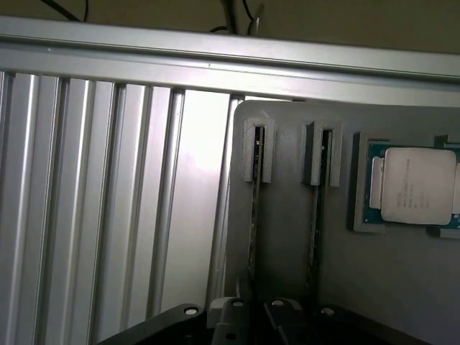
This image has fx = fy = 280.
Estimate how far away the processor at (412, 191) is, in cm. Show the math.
Physical size ≈ 4.2 cm
Endpoints: (411, 223), (415, 147)
Apparent size = sqrt((415 - 411)^2 + (223 - 147)^2) = 76 px
Depth = focal length * physical size / apparent size = 280 * 4.2 / 76 = 15.5 cm
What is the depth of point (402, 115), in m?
0.167
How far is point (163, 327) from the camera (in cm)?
8.9
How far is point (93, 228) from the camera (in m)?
0.191
